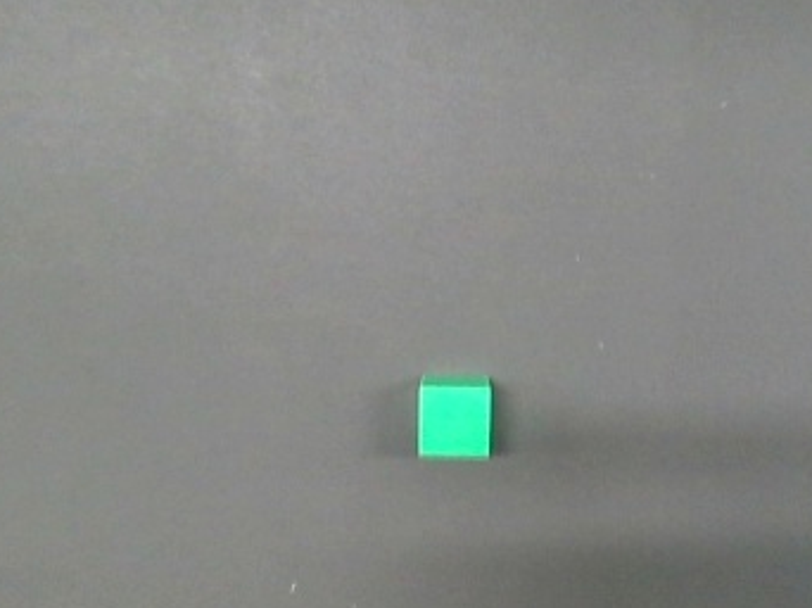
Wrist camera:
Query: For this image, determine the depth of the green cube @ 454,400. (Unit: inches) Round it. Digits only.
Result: 18
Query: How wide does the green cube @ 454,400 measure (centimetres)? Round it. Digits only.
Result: 4
